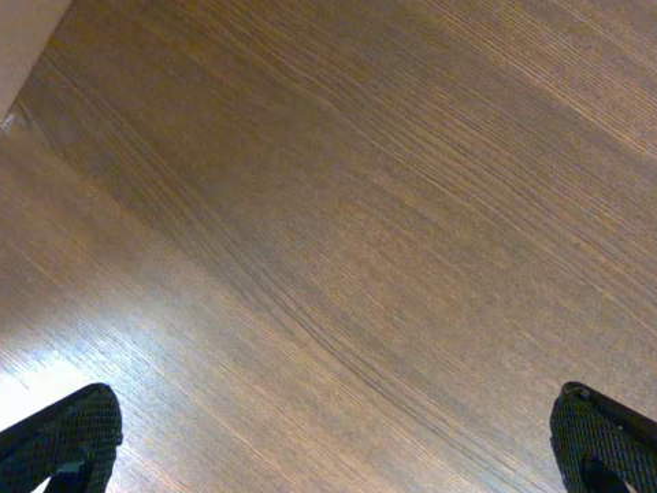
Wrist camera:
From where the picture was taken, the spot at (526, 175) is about 34 centimetres away.
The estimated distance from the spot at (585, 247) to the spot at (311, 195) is 22 centimetres.
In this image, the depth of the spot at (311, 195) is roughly 37 centimetres.
